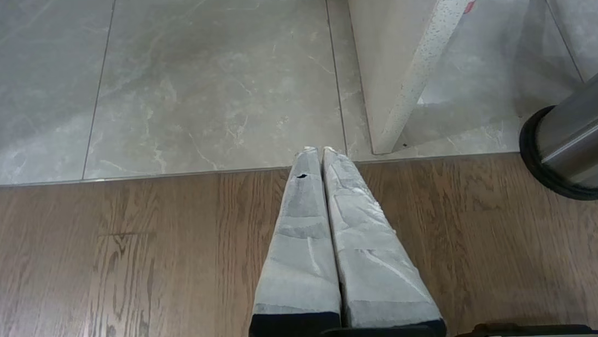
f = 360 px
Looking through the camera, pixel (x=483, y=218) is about 758 mm away.
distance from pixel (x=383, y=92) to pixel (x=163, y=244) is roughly 538 mm
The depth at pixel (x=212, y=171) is 797 mm.
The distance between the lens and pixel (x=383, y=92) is 695 mm.
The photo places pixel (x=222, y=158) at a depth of 811 mm.
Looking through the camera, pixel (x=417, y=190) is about 782 mm away.
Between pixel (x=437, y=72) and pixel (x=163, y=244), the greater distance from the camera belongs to pixel (x=437, y=72).
